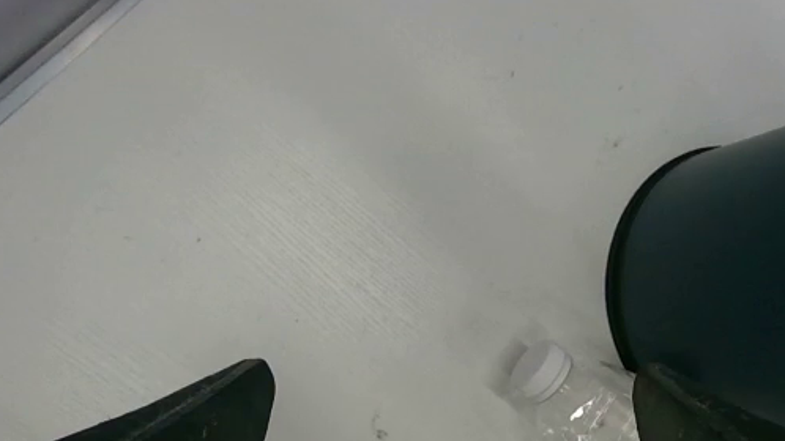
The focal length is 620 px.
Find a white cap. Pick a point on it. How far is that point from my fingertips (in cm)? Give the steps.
Where the fingertips would meet: pixel (452, 373), depth ≈ 14.9 cm
White cap: pixel (539, 372), depth ≈ 43.6 cm
Forward = object depth - fingertip depth = 43.6 - 14.9 = 28.7 cm
Right of the fingertips ≈ 5.1 cm
Down from the fingertips ≈ 3.2 cm
Distance = √(forward² + right² + down²) = √(28.7² + 5.1² + 3.2²) = 29.3 cm
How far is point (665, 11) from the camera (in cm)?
47.9
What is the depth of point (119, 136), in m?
0.357
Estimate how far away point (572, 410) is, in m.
0.444
